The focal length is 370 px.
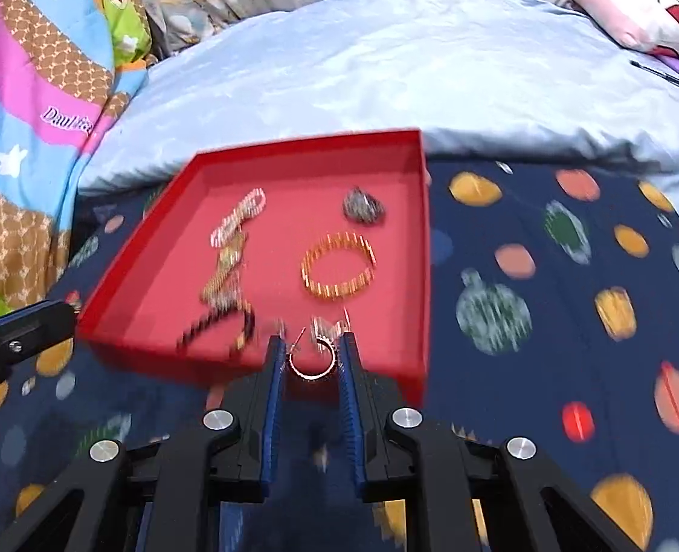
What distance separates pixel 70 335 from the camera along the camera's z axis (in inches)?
5.59

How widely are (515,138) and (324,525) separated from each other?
1.216 ft

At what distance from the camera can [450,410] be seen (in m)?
0.198

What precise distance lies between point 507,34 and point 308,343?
0.731 m

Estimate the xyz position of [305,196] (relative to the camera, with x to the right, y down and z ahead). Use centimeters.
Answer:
(-3.3, -7.7, 35.7)

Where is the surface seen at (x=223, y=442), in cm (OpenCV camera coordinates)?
(-2.5, 3.7, 7.4)

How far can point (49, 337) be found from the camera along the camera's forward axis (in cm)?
12.9

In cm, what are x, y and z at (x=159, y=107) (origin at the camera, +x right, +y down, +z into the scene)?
(-30.5, -28.7, 53.9)

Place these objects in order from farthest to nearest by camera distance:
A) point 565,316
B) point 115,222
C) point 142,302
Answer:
point 115,222
point 142,302
point 565,316

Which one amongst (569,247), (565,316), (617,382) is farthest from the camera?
(569,247)

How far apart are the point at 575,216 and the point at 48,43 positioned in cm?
92.0

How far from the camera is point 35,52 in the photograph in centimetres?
45.2

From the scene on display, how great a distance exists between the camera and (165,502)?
53mm

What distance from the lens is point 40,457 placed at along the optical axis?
0.200 meters

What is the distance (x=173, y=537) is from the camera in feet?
0.151

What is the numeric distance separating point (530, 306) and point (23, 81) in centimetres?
81.6

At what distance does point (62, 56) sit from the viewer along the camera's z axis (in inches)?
19.65

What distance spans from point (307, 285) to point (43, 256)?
0.370 meters

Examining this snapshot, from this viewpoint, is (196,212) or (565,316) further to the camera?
(196,212)

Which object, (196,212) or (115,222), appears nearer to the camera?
(196,212)

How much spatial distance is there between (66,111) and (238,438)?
705 millimetres

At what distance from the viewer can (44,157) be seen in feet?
1.434

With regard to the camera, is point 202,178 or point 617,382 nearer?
point 617,382
